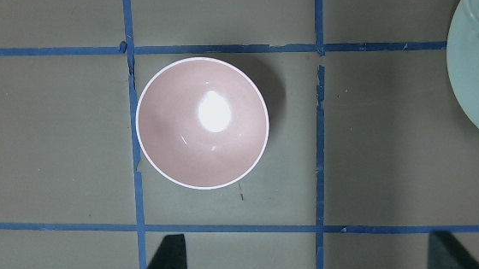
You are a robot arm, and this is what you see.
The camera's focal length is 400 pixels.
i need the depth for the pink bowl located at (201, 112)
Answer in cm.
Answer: About 49.8 centimeters.
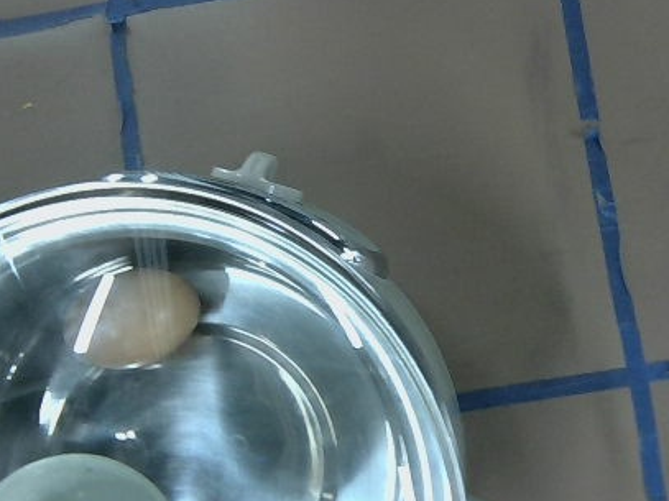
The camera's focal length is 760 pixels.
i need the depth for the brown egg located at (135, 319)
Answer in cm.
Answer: About 33.1 centimeters.
